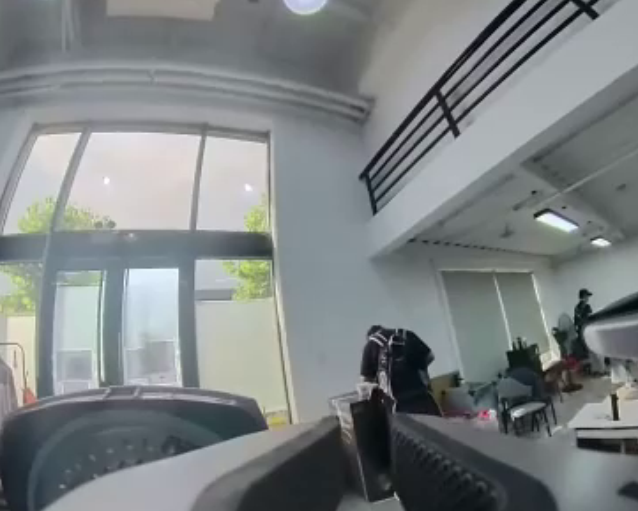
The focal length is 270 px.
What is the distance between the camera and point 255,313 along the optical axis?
2.970 meters

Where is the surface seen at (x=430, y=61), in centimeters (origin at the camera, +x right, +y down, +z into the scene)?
(118.9, -228.9, 257.3)

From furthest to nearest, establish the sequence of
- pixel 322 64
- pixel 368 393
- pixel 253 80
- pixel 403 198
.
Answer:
pixel 322 64
pixel 253 80
pixel 403 198
pixel 368 393

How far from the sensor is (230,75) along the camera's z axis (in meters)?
3.194

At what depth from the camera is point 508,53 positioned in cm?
166.8

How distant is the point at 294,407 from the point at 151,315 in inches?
69.67

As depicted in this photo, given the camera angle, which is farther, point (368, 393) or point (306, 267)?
point (306, 267)

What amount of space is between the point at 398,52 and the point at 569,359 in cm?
568.8

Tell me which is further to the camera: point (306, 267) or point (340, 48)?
point (340, 48)

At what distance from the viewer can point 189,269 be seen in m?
2.925

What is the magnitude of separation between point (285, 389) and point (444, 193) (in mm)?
2549

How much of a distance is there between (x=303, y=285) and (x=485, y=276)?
10.601ft

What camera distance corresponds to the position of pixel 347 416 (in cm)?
188.7

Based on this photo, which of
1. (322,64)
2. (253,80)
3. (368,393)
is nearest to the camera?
(368,393)

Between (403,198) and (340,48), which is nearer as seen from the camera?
(403,198)

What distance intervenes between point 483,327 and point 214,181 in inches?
175.14

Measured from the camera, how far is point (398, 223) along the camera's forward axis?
2795mm

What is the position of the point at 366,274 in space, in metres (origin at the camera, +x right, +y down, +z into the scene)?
(0.589, 0.240, 3.258)

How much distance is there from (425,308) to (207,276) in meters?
2.756

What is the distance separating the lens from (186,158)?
3.391 meters

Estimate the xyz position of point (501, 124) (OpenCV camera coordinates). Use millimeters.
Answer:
(1298, -1010, 1604)

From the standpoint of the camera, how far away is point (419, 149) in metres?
2.823

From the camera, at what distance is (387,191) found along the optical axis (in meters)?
3.331
